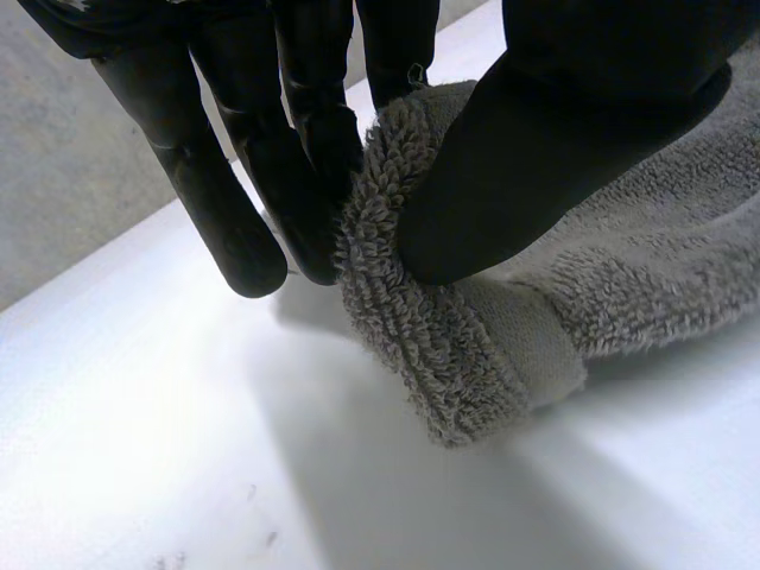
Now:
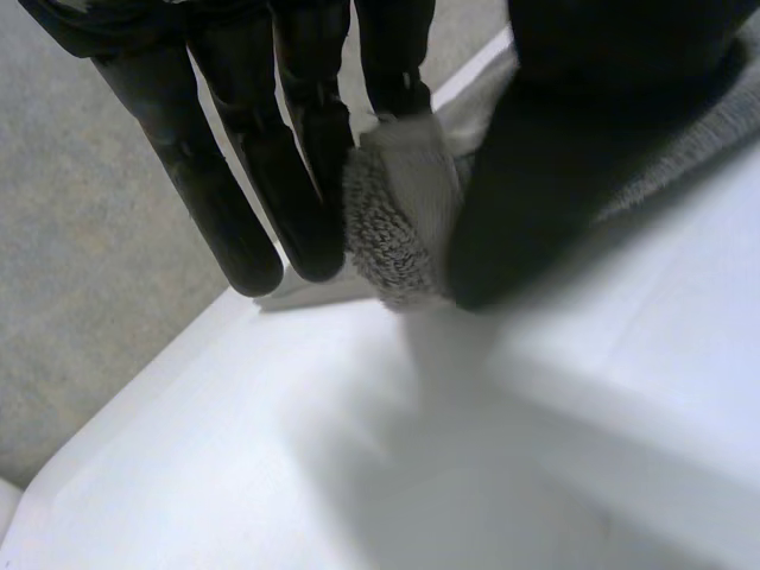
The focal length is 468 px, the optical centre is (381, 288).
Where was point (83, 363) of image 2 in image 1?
[11, 252]
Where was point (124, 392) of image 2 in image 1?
[47, 285]
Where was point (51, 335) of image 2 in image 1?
out of view
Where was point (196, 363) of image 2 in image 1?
[110, 278]
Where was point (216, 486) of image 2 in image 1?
[83, 395]
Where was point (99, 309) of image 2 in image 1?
[31, 204]
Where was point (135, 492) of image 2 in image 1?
[27, 383]
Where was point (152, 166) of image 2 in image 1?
[99, 76]
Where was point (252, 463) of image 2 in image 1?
[112, 384]
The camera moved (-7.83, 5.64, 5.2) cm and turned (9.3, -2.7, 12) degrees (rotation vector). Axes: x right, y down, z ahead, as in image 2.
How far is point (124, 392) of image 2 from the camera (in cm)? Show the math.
In image 1: (47, 285)
Lens distortion: small
Without the rotation = (47, 285) rotated by (-9.3, 2.7, -12) degrees = (86, 427)
Parallax in x = 86 - 124 = -38 px
Pixels from centre = 86 - 381 = -295 px
Depth = (focal length · move right - pixels from centre · move ahead) / parallax = (468 · (-7.83) - (-295) · 5.2) / (-38) = (-3664.44 - (-1534)) / (-38) = -2130.44 / (-38) = 56.1 cm
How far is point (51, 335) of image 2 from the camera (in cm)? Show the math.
In image 1: out of view, so can't triangulate
Depth ≈ 53.6 cm
